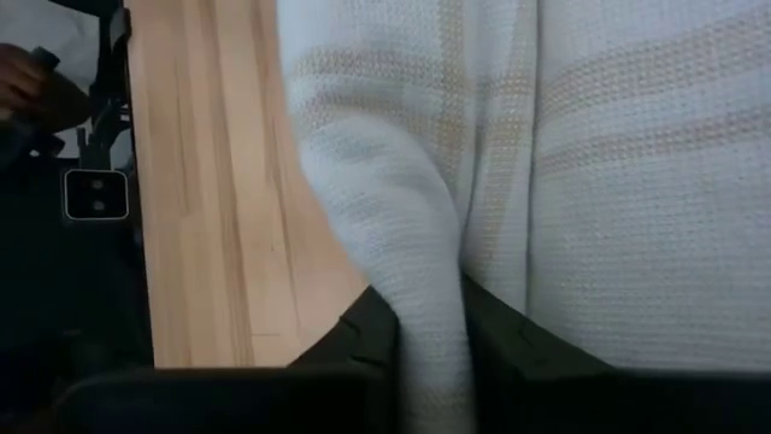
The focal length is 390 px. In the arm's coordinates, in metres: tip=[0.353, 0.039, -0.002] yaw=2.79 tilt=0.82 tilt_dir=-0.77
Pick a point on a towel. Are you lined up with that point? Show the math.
Towel: pixel (424, 241)
Spot straight below the gripper: (442, 280)
Gap right in the image ~ 0.014 m (measured parallel to the ground, though from here the point appears left of the landing spot)
Gap up in the image ~ 0.015 m
Image right, in the arm's axes = (cos(yaw), sin(yaw)) = (cos(2.79), sin(2.79)) = (-0.939, 0.344)
Image up, in the arm's axes = (-sin(yaw), cos(yaw)) = (-0.344, -0.939)
Move = gap right * image right + gap up * image up = 0.014 * (-0.939, 0.344) + 0.015 * (-0.344, -0.939) = (-0.018, -0.009) m
New position = tip + move = (0.353, 0.039) + (-0.018, -0.009) = (0.335, 0.030) m
Distance to move = sqrt((-0.018)**2 + (-0.009)**2) = 0.02012 m
Lined up (within 0.02 m)? 0.02012 >= 0.02, so no
